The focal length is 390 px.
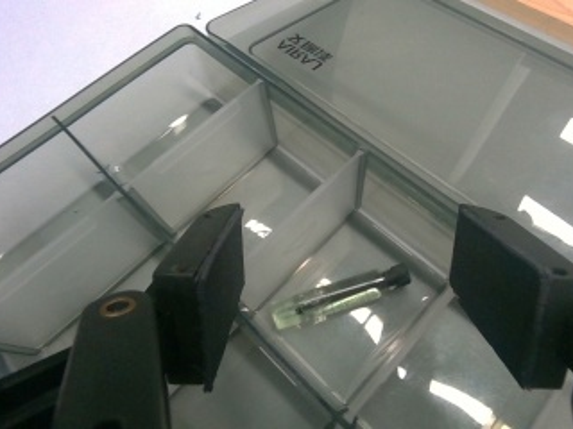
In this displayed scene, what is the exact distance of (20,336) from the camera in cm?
13.7

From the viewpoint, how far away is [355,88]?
0.618ft

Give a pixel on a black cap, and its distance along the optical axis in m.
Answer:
(396, 276), 0.142 m

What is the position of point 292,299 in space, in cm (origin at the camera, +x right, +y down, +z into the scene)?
(0.3, 3.1, 14.3)

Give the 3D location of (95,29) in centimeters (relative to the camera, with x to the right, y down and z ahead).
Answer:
(-11.0, -10.7, 23.1)

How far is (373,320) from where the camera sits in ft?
0.460

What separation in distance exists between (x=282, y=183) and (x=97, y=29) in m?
0.155

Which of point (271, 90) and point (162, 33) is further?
point (162, 33)

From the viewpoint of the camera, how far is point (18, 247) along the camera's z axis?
0.170m

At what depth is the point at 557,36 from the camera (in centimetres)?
19.1

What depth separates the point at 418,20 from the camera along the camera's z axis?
20.5 centimetres

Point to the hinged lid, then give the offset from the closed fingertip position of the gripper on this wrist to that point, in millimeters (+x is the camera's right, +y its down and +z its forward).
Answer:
(480, 115), offset (74, -55, 64)

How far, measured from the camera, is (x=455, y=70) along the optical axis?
0.188 metres

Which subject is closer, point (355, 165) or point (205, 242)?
point (205, 242)

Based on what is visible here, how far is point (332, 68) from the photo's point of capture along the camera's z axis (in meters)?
0.195

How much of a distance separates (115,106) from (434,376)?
160mm

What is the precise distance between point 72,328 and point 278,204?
92 millimetres

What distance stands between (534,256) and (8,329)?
0.498 feet

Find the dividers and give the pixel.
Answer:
(310, 222)

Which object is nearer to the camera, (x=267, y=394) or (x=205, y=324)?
(x=205, y=324)
